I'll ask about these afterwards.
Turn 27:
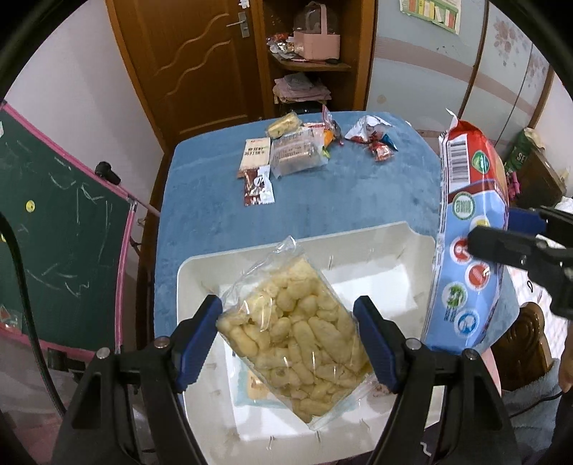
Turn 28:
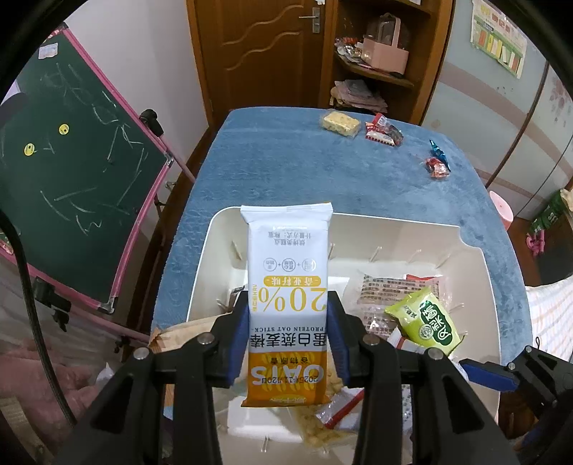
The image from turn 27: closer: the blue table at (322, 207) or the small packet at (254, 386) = The small packet.
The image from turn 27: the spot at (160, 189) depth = 1363 mm.
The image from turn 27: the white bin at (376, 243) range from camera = 279 mm.
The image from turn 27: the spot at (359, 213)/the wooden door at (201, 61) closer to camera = The spot at (359, 213).
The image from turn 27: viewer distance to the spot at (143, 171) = 1160 mm.
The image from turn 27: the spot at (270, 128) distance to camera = 452 mm.
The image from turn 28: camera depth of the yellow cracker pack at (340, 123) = 414 mm.
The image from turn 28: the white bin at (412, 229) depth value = 215 mm.
